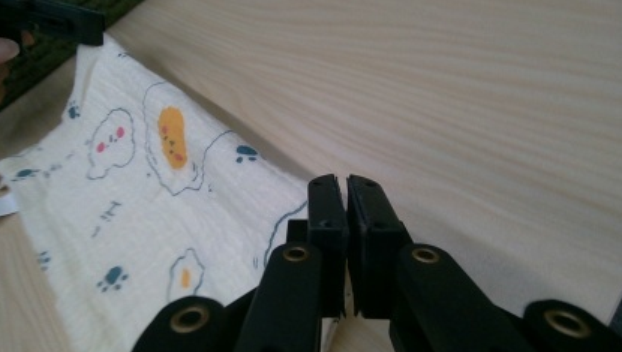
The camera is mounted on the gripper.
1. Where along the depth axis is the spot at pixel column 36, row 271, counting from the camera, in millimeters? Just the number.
207
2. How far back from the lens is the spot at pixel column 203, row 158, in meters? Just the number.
0.185
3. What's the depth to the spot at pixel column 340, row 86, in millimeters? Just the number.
217
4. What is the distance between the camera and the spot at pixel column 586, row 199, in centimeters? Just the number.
13.8
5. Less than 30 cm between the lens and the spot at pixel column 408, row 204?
Yes
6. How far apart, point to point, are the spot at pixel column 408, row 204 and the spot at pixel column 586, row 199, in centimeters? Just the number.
7.3
